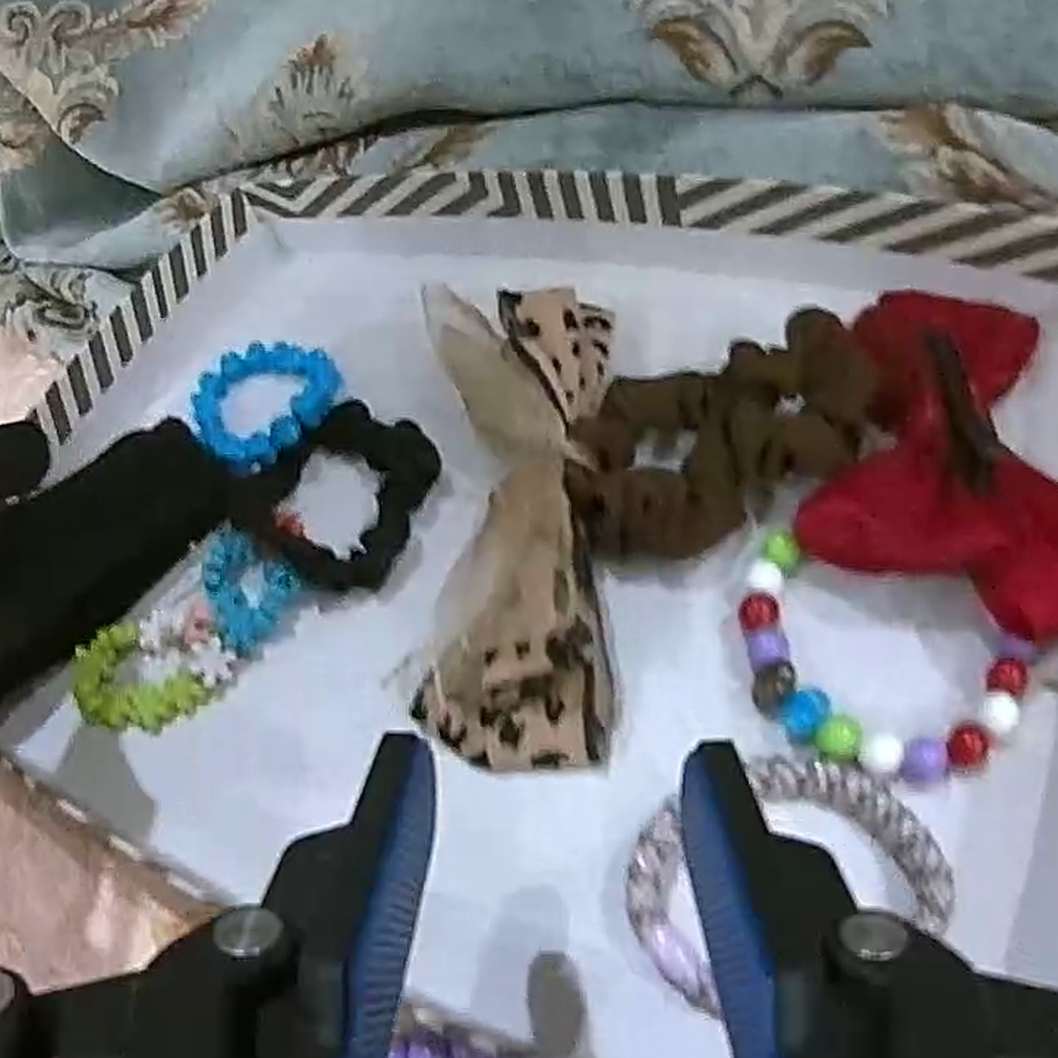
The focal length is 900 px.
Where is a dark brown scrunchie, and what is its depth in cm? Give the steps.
Location: (632, 506)
Opposite edges: (572, 497), (874, 387)
Apparent size = √((874 - 572)² + (497 - 387)²) = 321 px
Actual size ≈ 7.6 cm
Depth = focal length · actual size / apparent size = 900 · 7.6 / 321 = 21.3 cm
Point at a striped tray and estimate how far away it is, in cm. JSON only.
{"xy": [135, 368], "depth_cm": 30.1}
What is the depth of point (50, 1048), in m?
0.065
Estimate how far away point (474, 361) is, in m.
0.235
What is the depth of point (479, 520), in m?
0.235
